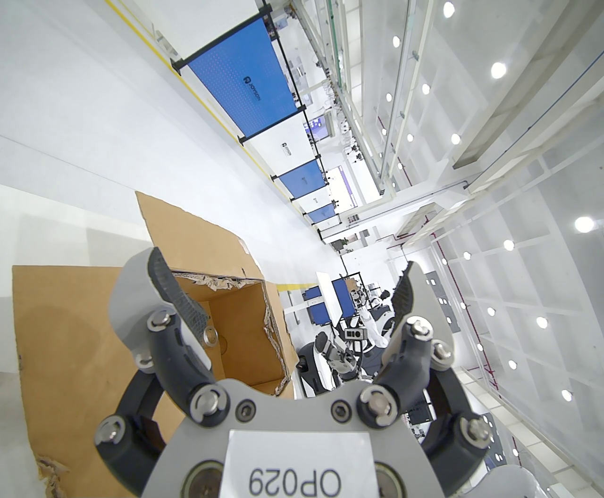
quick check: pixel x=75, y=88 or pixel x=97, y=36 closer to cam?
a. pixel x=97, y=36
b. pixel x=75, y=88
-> b.
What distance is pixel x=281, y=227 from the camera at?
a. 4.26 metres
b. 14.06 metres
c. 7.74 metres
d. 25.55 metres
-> a.
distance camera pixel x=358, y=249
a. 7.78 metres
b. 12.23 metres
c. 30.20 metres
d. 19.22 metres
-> a.
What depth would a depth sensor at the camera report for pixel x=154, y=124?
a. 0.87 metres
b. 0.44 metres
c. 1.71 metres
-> c.
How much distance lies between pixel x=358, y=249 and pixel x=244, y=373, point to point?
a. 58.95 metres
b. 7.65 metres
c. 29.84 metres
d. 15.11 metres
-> b.
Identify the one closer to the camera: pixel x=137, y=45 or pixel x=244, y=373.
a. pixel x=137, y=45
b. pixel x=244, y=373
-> b.
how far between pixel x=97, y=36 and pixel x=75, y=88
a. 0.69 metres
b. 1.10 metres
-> a.
